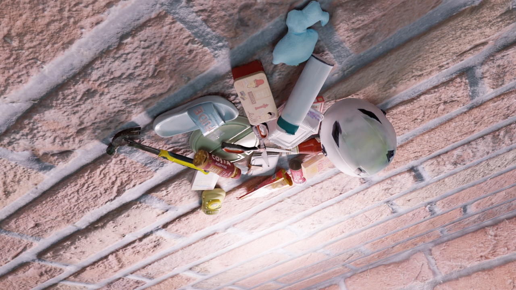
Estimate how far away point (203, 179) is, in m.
1.294
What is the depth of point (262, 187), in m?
1.377
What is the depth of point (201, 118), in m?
0.992
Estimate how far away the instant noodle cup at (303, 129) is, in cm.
111.8
